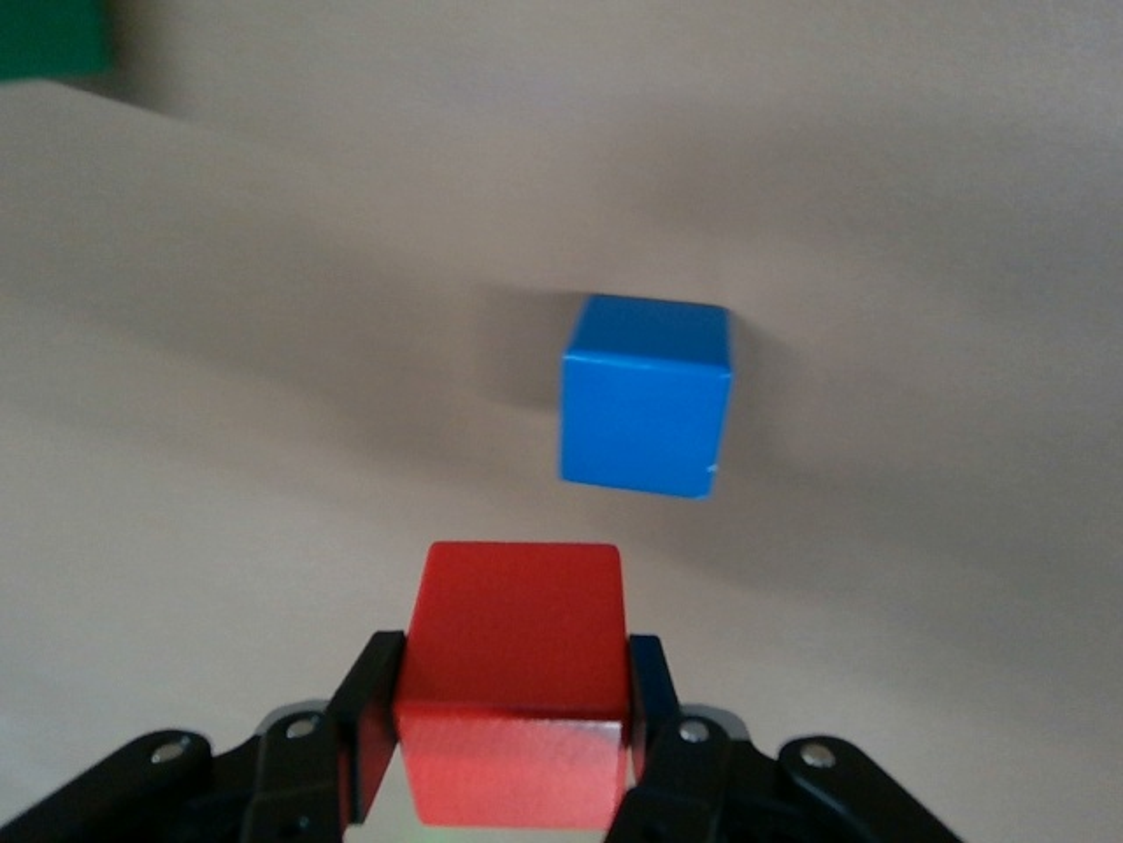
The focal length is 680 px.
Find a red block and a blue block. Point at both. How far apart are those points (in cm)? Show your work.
Red block: at (513, 684), depth ≈ 14.3 cm
Blue block: at (644, 367), depth ≈ 19.9 cm
Offset in the image plane ≈ 7.9 cm
Depth offset = 19.9 - 14.3 = 5.6 cm
Total distance = √(offset in the image plane² + depth offset²) = √(7.9² + 5.6²) = 9.7 cm
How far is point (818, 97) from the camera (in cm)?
19.6
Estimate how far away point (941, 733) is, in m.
0.323
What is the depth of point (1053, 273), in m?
0.209
